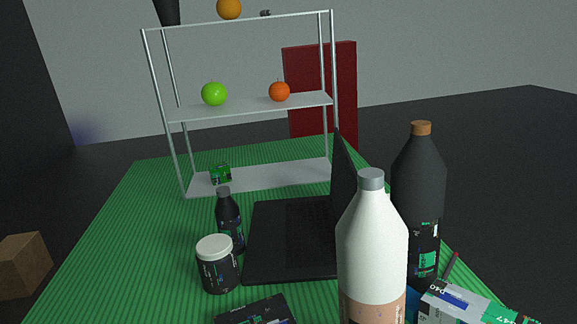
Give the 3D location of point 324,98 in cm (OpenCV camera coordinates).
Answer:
(10.7, -19.0, 102.5)

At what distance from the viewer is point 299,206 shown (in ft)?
3.025

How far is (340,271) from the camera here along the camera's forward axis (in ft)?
1.400

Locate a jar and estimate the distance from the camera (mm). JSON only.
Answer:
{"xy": [217, 263], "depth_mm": 629}

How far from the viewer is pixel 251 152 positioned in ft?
4.473

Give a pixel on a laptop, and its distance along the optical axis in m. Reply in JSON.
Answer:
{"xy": [300, 230], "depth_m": 0.817}

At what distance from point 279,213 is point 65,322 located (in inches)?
19.63

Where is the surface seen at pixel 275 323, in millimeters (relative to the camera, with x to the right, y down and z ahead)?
(-21, 264, 558)

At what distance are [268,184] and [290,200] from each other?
14.2cm

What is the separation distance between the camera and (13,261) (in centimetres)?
197.1

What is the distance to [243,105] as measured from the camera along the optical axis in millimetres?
1043

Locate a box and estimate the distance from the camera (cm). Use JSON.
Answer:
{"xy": [219, 173], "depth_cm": 109.8}

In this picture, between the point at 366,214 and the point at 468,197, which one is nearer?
the point at 366,214

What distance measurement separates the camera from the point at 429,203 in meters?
0.543

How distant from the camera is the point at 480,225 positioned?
2.294 meters

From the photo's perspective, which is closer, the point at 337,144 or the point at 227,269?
the point at 227,269

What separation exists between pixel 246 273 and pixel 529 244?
208.9cm

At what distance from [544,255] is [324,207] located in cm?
180.2

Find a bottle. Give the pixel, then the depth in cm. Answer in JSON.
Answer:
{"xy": [229, 218], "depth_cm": 73.1}

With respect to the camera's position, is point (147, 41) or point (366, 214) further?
point (147, 41)

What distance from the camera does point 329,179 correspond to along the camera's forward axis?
3.496 feet
